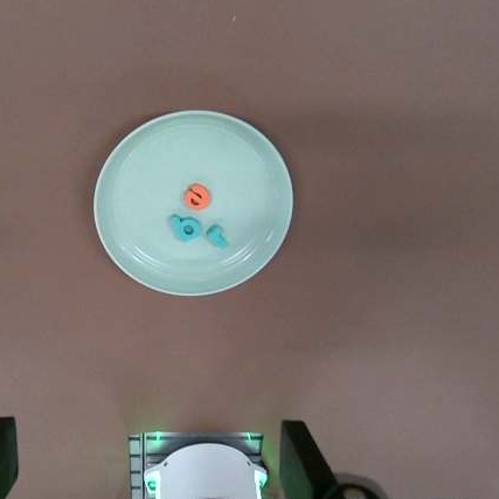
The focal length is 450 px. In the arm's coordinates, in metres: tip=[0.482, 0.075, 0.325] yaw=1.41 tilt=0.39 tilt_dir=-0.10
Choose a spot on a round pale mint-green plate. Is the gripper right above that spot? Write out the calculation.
Round pale mint-green plate: pixel (181, 150)
Where the gripper would land: (160, 168)
Error right in the picture ≈ 0.021 m
Error up in the picture ≈ 0.019 m
Picture right, in the arm's axes = (cos(yaw), sin(yaw)) = (cos(1.41), sin(1.41)) = (0.160, 0.987)
Picture up, in the arm's axes = (-sin(yaw), cos(yaw)) = (-0.987, 0.160)
Move = error right * picture right + error up * picture up = 0.021 * (0.160, 0.987) + 0.019 * (-0.987, 0.160) = (-0.015, 0.024) m
New position = tip + move = (0.482, 0.075) + (-0.015, 0.024) = (0.467, 0.099) m
Distance to move = sqrt((-0.015)^2 + 0.024^2) = 0.028 m
Lined up (within 0.02 m)? 0.028 >= 0.02, so no
